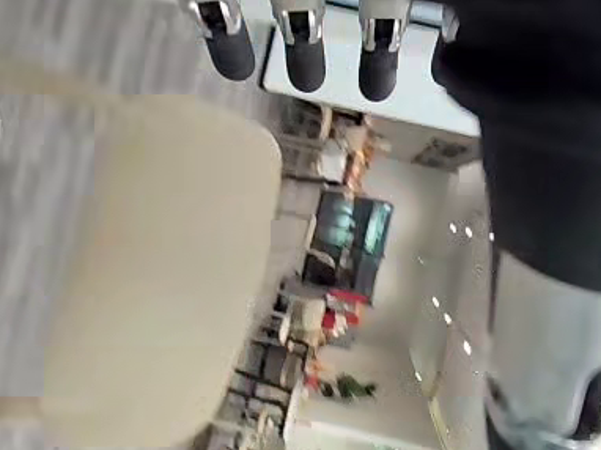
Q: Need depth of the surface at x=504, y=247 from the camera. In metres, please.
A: It's 0.071 m away.
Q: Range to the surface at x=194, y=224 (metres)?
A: Close to 0.522 m.
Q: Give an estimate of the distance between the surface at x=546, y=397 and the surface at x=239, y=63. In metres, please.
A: About 0.156 m apart.
